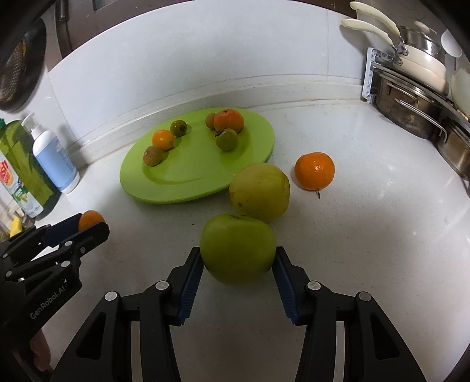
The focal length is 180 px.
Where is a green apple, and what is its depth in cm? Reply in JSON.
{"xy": [237, 244], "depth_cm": 9.7}
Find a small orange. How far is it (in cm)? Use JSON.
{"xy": [162, 138], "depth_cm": 23.2}
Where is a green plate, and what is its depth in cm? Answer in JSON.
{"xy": [194, 170], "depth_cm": 21.0}
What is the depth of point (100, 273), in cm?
13.8
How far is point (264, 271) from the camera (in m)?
0.102
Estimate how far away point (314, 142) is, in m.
0.232
